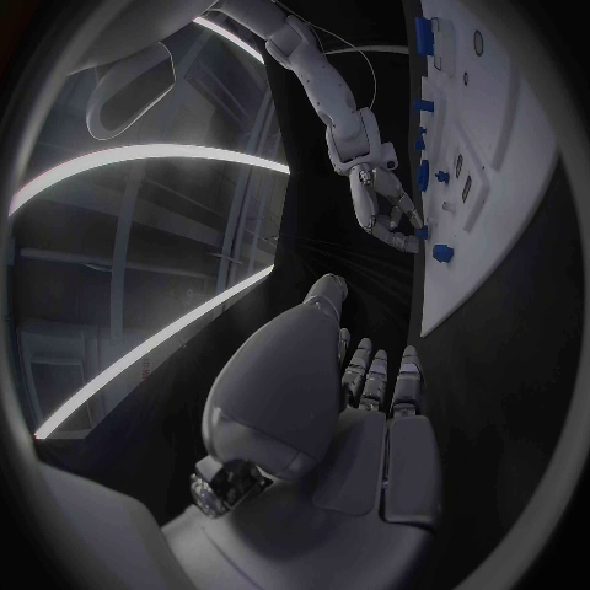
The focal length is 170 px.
<question>I want to know how far point (146, 327) is from the camera. Give it in m.</question>
<answer>1.64 m.</answer>
<question>Point (200, 228) vs point (148, 251): how much deeper into the scene is the first? Give it in m.</question>
<answer>0.56 m.</answer>
<question>Check if point (159, 193) is closer to camera than point (182, 186).</question>
<answer>Yes.</answer>
